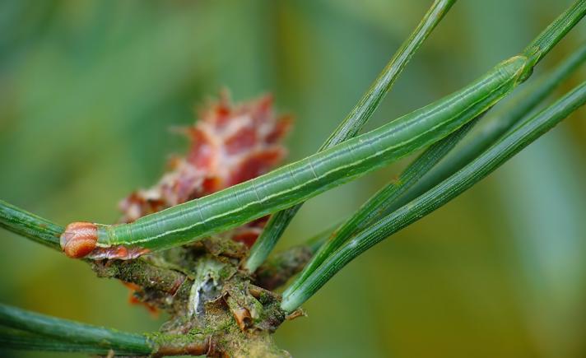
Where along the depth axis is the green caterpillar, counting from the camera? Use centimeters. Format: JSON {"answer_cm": 4.8}
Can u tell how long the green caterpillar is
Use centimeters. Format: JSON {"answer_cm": 2.7}
